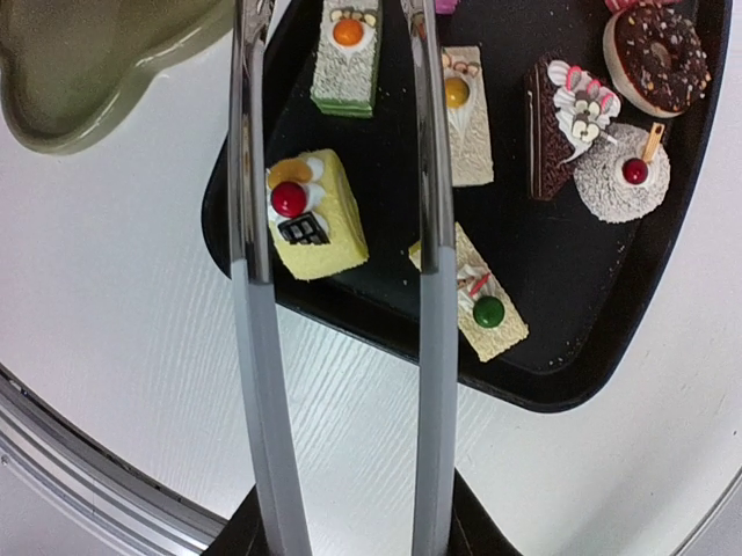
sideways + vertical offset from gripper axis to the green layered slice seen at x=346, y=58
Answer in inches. You'd move 0.2 in to the left and 4.2 in up.
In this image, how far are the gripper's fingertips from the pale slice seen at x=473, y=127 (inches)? 5.8 in in a straight line.
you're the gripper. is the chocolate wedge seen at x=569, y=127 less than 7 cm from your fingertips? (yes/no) No.
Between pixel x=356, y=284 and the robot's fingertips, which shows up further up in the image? In the image, pixel x=356, y=284 appears further up.
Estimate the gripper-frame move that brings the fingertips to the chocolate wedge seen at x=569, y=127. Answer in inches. Measured from the fingertips in the tool frame, the chocolate wedge seen at x=569, y=127 lies 3.9 in to the right, 3.2 in up and 4.4 in forward.
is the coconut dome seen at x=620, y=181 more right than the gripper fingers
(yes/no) Yes.
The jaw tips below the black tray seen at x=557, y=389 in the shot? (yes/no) Yes.
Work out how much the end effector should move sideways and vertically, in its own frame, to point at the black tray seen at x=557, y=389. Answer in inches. The in-plane displacement from the gripper axis to the black tray seen at x=557, y=389 amounts to 4.4 in to the right and 2.3 in down.
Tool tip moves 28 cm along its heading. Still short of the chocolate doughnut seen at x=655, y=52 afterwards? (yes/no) No.
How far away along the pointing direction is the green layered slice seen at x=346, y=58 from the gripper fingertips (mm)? The green layered slice seen at x=346, y=58: 128 mm.
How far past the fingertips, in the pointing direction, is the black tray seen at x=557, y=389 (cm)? 9.3 cm from the fingertips.
